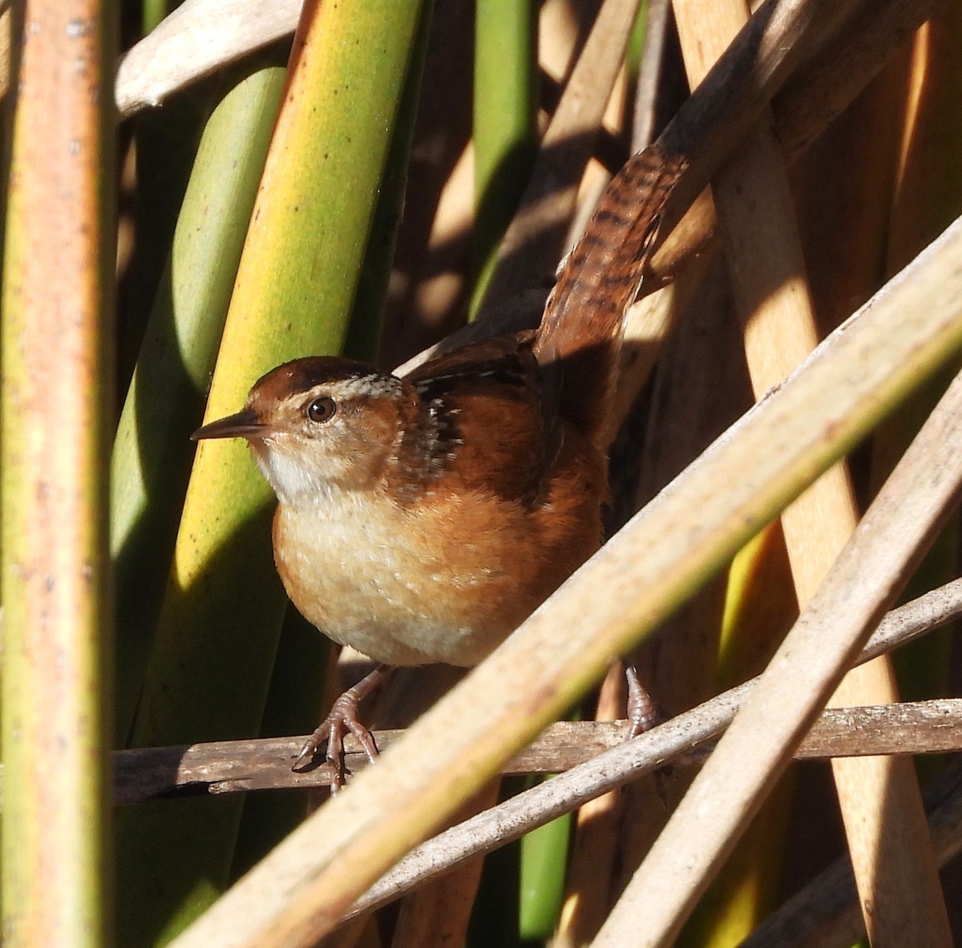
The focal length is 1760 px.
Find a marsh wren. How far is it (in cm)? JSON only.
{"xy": [452, 465], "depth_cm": 28.1}
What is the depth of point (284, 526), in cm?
26.4
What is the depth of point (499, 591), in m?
0.27
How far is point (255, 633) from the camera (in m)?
0.25
